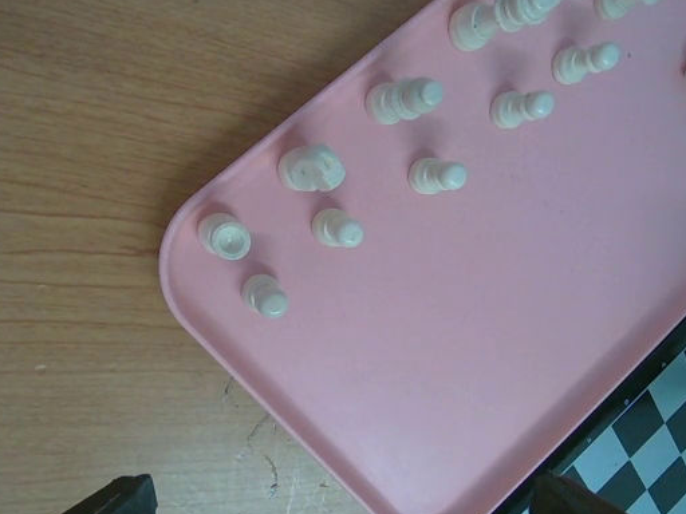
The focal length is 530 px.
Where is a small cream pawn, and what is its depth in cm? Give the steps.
Position in the image: (513, 109)
Endpoints: (491, 109), (552, 109)
Apparent size = 552 - 491 = 61 px
Actual size ~ 2.8 cm
Depth = focal length * actual size / apparent size = 530 * 2.8 / 61 = 24.3 cm
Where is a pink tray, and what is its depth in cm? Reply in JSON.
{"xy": [440, 351], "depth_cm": 25.8}
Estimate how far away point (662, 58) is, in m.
0.265
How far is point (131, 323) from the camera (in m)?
0.205
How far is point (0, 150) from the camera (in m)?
0.176
